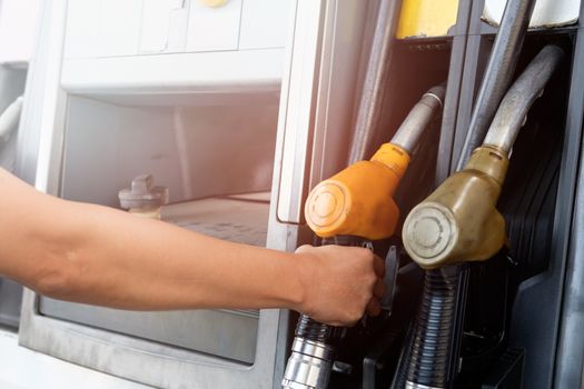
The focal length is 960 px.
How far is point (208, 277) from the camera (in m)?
1.018
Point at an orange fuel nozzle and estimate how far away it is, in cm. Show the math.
Pixel: (370, 183)
Endpoints: (324, 237), (443, 87)
Apparent span = sqrt((443 - 324)^2 + (237 - 87)^2) = 191 px
True span ≈ 22.1 cm
Distance from the camera = focal length * true span / apparent span = 960 * 22.1 / 191 = 111.1 cm
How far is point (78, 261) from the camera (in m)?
0.963
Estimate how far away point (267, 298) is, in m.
1.054
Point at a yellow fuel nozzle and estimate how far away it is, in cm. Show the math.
Pixel: (477, 183)
Endpoints: (428, 268), (553, 46)
Apparent span = sqrt((553 - 428)^2 + (268 - 46)^2) = 255 px
True span ≈ 26.8 cm
Distance from the camera = focal length * true span / apparent span = 960 * 26.8 / 255 = 100.9 cm
